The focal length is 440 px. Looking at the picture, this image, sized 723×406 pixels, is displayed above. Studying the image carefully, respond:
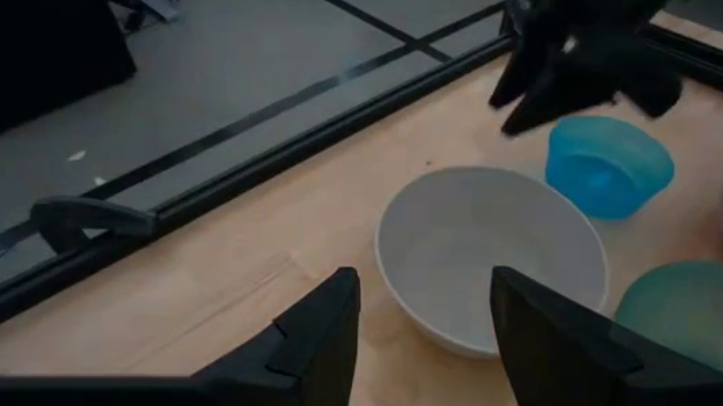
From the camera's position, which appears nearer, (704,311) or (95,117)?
(704,311)

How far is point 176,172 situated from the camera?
5.076ft

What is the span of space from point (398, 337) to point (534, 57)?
24.6 cm

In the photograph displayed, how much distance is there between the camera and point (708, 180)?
0.45 m

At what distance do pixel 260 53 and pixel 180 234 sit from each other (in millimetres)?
1844

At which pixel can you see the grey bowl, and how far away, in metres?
(489, 252), 0.393 metres

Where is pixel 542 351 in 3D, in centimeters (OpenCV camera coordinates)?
(3.3, 2.7, 7.7)

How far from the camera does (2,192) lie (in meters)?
1.48

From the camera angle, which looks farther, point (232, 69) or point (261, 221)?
point (232, 69)

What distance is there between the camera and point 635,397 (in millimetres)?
52

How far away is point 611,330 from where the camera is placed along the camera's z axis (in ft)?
0.23

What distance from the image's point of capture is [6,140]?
5.450ft

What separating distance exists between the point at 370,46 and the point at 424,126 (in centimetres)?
173.5

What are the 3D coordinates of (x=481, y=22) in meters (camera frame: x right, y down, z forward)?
(0.635, -0.953, 2.290)

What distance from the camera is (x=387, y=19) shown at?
2316 mm

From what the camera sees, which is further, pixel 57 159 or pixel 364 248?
pixel 57 159

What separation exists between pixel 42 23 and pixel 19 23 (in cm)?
6.3

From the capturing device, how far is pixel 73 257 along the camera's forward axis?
38.0 centimetres
